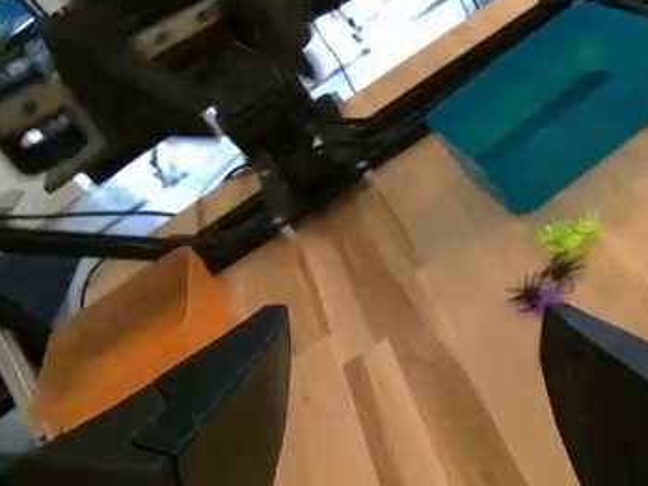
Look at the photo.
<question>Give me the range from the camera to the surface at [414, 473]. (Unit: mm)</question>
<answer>The camera is 397 mm from the surface at [414, 473].</answer>
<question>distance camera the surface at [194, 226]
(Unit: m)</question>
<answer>About 0.793 m from the camera.</answer>
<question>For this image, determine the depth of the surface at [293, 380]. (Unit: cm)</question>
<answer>It's roughly 51.6 cm from the lens.</answer>
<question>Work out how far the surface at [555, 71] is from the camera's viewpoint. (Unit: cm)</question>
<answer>Its depth is about 55.8 cm.</answer>
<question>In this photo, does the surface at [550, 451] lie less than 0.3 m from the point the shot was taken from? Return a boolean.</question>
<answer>false</answer>
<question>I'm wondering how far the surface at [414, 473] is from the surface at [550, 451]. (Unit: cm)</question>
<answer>Around 9.0 cm, point to point.</answer>
